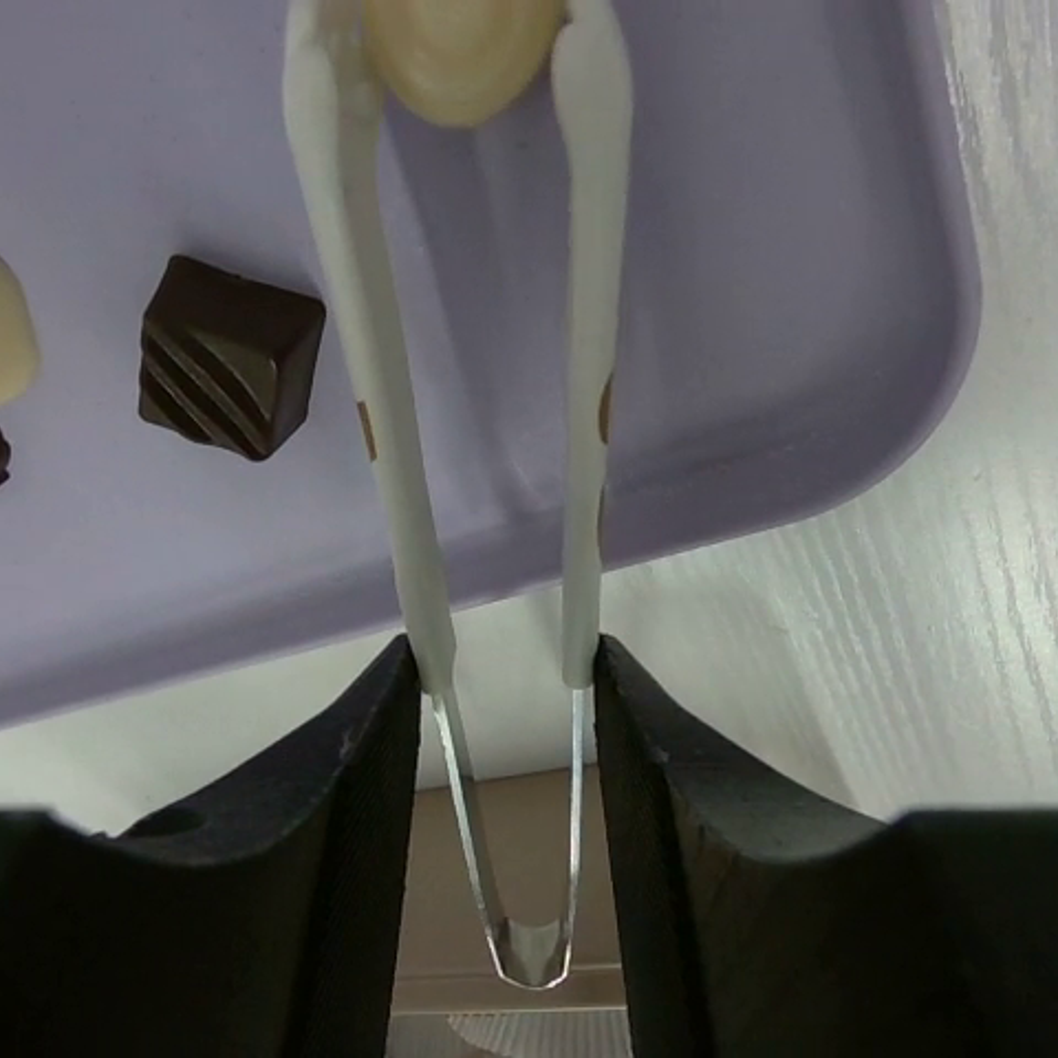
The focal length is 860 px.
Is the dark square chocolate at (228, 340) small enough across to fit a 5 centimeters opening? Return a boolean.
true

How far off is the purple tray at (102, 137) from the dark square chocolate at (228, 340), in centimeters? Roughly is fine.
3 centimeters

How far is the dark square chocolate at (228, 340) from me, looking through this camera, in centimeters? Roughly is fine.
13 centimeters

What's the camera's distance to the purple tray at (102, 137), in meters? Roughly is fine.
0.13 meters

